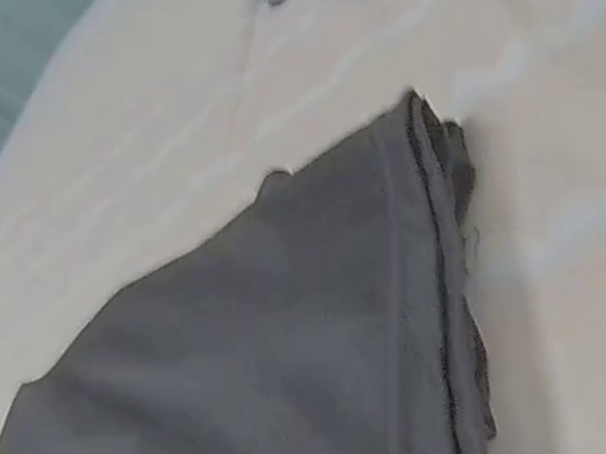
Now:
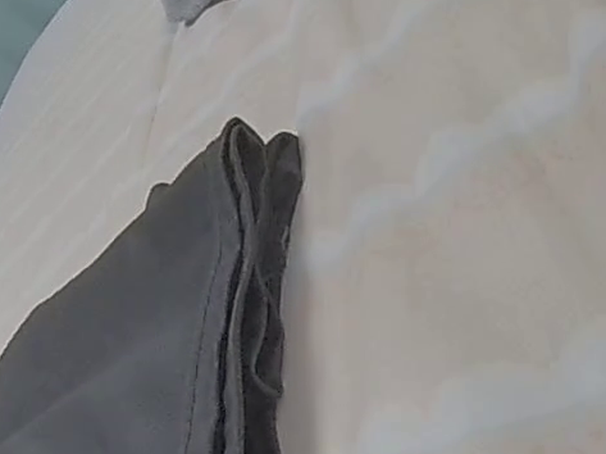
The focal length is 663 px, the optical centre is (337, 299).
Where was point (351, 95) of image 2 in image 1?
[531, 83]
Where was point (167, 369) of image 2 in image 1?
[323, 395]
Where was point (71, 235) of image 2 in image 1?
[135, 226]
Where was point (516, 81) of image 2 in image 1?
out of view
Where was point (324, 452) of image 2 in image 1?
out of view
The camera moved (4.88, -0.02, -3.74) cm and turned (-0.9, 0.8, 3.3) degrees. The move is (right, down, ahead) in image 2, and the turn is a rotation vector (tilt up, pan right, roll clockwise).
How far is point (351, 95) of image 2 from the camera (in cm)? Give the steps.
Same point in image 1: (531, 83)
Lens distortion: too large to triangulate
Estimated depth: about 23.4 cm
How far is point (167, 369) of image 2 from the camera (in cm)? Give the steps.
Same point in image 1: (323, 395)
Lens distortion: small
Corrected for the turn = (323, 395) rotated by (0.9, -0.8, -3.3) degrees = (319, 385)
Shift in x = 319 - 167 = 152 px
Pixels from centre = 319 - 337 = -18 px
Depth = (focal length * move right - pixels from centre * move ahead) / shift = (663 * 4.88 - (-18) * (-3.74)) / 152 = (3235.44 - 67.32) / 152 = 3168.12 / 152 = 20.8 cm
